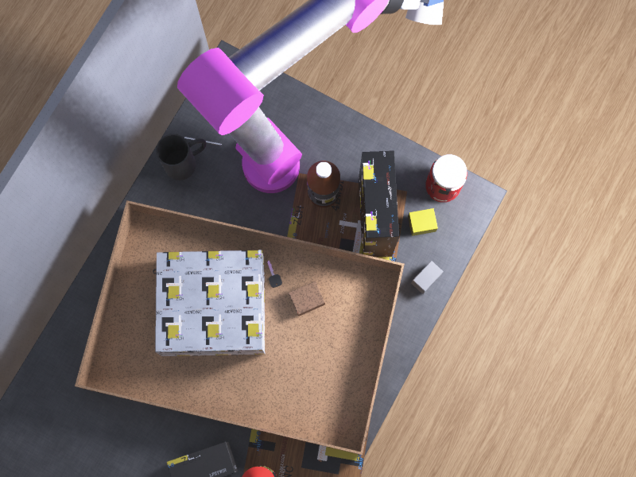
How far does the camera sit from the jar at pixel (446, 178)? Answer: 2.14 meters
How far does the camera sit from the box at pixel (378, 203)? Answer: 2.04 meters
How far does the camera sit from the key at pixel (274, 277)? Answer: 2.22 meters
How far does the camera sit from the block at pixel (427, 277)? Answer: 2.18 meters
